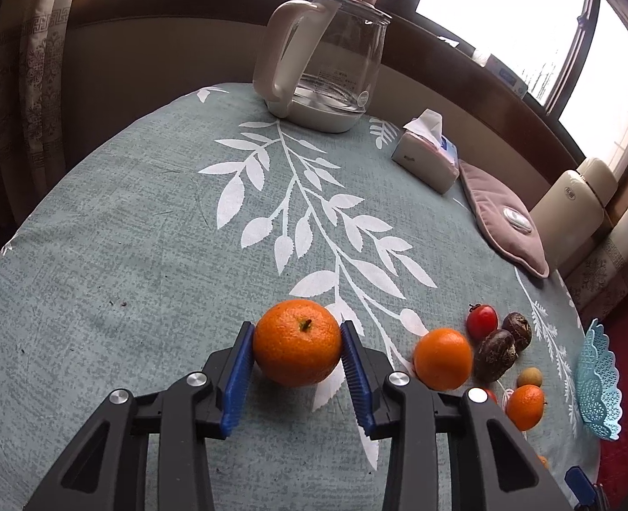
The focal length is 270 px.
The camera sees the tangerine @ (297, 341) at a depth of 99 millimetres.
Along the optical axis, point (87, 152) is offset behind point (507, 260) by 248 millimetres.
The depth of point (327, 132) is 334 millimetres.
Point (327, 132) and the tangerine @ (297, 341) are 308 millimetres apart.
